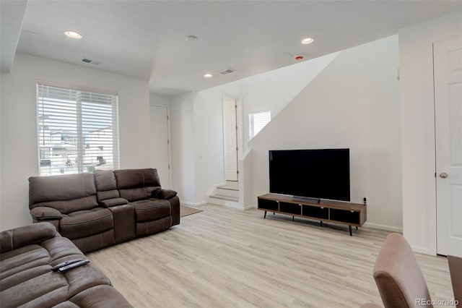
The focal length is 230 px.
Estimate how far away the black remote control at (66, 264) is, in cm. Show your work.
Edge pixels: (52, 271), (82, 258)
Physical span across the view ≈ 23.8 cm
Span in pixels = √((82 - 52)² + (271 - 258)²) = 33 px
Distance from the camera = focal length · physical span / span in pixels = 230 · 23.8 / 33 = 165.9 cm
